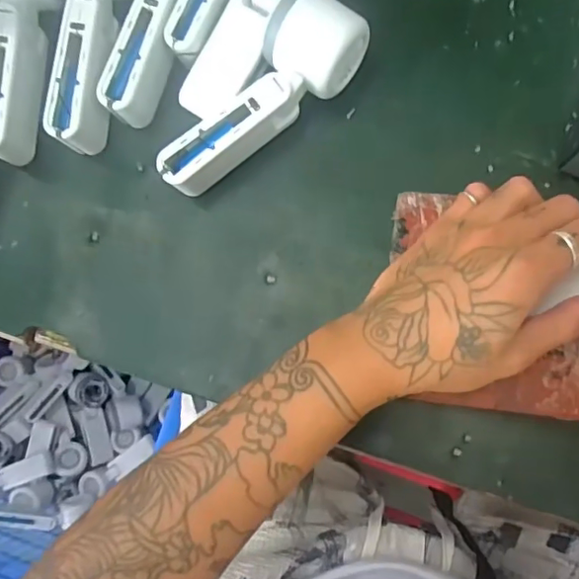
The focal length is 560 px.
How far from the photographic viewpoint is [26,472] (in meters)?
1.014

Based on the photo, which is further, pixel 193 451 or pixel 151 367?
pixel 151 367

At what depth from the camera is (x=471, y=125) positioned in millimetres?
398

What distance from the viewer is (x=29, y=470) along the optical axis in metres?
1.015

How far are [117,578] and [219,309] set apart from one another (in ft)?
0.580

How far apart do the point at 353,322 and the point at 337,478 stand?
1.018ft

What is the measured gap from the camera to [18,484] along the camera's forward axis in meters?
1.016

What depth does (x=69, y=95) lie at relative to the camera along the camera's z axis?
15.56 inches

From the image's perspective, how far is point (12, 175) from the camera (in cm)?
43.1

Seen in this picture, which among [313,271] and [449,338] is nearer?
[449,338]

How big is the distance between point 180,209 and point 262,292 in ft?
0.280

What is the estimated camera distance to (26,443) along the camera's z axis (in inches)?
40.60

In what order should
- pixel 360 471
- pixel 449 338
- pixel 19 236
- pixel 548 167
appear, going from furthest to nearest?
pixel 360 471 → pixel 19 236 → pixel 548 167 → pixel 449 338

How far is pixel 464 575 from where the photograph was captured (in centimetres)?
46.9

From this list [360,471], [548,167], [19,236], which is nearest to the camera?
[548,167]

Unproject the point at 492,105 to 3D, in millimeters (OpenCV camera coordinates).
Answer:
(148, -134, 398)

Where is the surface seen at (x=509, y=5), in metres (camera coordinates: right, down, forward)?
(0.163, -0.210, 0.403)

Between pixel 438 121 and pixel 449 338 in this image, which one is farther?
pixel 438 121

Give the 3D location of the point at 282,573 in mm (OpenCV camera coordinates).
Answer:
(-5, 239, 472)

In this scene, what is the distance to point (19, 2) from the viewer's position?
407mm

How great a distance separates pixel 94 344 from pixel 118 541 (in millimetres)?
152

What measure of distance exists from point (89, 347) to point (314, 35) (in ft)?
0.851

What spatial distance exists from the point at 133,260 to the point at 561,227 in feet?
0.929
